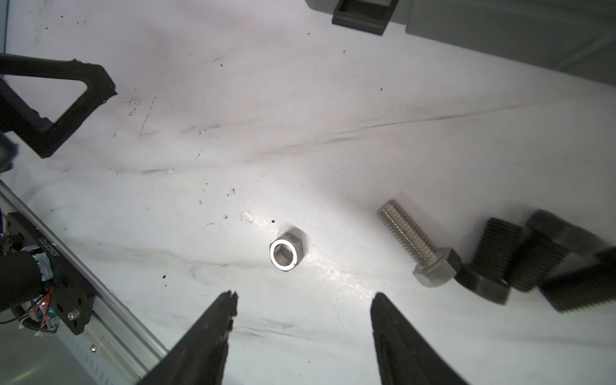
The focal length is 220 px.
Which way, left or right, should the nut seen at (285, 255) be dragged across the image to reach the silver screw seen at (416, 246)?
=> right
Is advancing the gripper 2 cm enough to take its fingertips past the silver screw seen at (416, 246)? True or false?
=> false
